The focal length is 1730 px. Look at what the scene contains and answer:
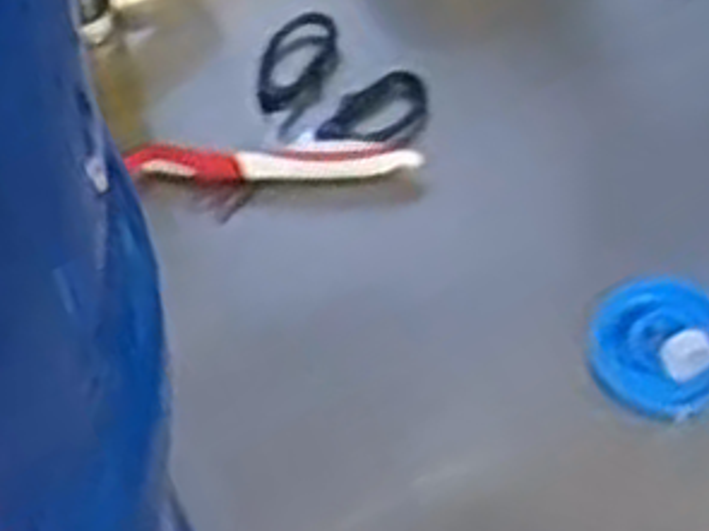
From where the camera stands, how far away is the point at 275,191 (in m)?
0.737

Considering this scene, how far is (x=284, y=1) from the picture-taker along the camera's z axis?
34.34 inches

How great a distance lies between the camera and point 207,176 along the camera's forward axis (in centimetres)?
72.9

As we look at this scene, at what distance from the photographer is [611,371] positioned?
0.678 metres

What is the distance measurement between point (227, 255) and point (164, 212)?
32mm

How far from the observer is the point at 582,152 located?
0.848 metres

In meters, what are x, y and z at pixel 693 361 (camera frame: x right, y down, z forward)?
(0.124, 0.035, 0.636)

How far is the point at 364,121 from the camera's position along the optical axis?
2.450 ft

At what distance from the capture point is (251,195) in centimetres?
74.5

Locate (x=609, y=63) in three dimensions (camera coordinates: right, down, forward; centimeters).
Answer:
(13.2, -10.5, 89.1)

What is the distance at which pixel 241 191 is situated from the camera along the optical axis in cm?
73.8

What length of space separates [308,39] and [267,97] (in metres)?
0.034

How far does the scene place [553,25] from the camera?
871 millimetres

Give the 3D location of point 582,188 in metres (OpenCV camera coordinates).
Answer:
(0.108, -0.036, 0.820)
